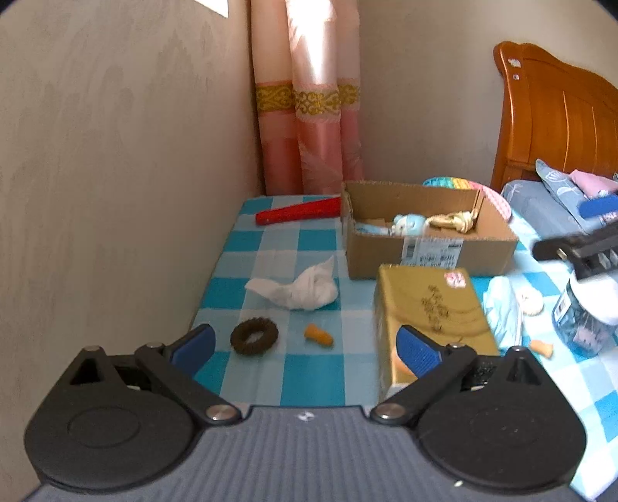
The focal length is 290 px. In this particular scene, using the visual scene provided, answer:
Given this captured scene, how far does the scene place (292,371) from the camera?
0.247 m

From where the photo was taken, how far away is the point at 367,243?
0.998 feet

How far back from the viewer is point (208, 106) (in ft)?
1.082

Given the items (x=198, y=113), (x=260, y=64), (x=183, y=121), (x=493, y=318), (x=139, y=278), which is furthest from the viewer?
(x=260, y=64)

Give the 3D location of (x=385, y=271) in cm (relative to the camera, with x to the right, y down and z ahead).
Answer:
(7.5, 1.1, 26.1)

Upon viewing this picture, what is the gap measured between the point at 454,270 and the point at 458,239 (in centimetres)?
5.9

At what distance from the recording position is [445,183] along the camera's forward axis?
21.75 inches

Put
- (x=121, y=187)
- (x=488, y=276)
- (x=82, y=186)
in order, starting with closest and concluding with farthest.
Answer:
(x=82, y=186), (x=121, y=187), (x=488, y=276)

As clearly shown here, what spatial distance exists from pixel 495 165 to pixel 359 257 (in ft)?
3.581

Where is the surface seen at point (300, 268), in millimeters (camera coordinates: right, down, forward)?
(-5, 12, 366)

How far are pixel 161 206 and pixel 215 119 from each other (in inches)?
7.62

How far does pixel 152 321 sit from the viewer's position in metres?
0.221

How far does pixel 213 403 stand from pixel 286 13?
652mm

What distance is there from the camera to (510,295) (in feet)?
0.833

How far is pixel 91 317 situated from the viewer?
0.474ft

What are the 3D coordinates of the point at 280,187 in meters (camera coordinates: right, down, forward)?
(-0.057, -0.169, 0.668)

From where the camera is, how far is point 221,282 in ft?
1.154

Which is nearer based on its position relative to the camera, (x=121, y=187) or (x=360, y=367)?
(x=121, y=187)

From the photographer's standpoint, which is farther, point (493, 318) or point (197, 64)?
point (197, 64)

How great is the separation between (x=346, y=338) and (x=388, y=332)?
78mm

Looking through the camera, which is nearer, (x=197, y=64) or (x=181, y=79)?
(x=181, y=79)

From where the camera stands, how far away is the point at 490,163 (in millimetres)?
1076

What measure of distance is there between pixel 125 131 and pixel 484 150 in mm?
1347
